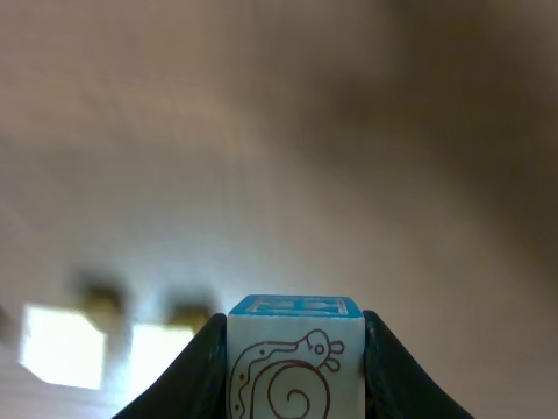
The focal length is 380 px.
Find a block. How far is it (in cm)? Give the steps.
Location: (295, 335)
Opposite edges: (228, 357), (362, 357)
Size in pixels = 362 − 228 = 134 px
Physical size ≈ 2.8 cm
Depth = focal length × physical size ÷ size in pixels = 380 × 2.8 ÷ 134 = 7.9 cm
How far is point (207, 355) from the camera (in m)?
0.07
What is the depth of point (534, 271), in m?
0.23
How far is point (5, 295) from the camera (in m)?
0.22
